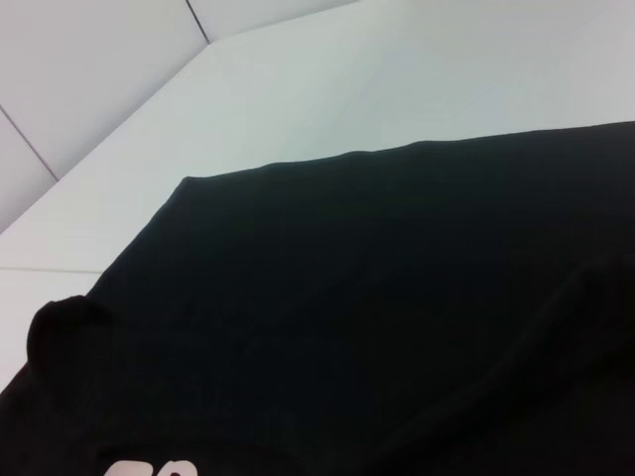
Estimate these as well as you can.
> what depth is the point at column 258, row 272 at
~48.1 centimeters
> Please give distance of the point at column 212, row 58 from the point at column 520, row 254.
~76.5 centimeters
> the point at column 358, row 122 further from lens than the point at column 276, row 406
Yes
